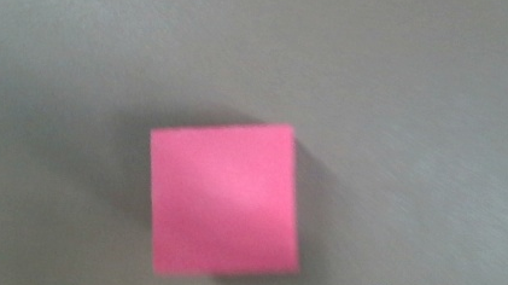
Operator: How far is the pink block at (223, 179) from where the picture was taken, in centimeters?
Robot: Somewhere near 19.6 centimeters.
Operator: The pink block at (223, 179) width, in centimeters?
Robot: Just about 6.0 centimeters.
